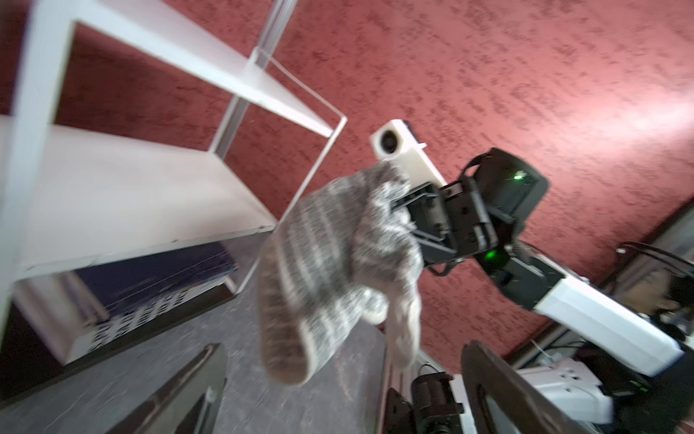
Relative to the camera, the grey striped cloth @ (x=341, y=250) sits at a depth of 16cm.
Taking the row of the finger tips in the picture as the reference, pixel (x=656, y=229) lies above it.
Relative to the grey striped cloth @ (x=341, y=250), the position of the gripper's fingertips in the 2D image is lower.
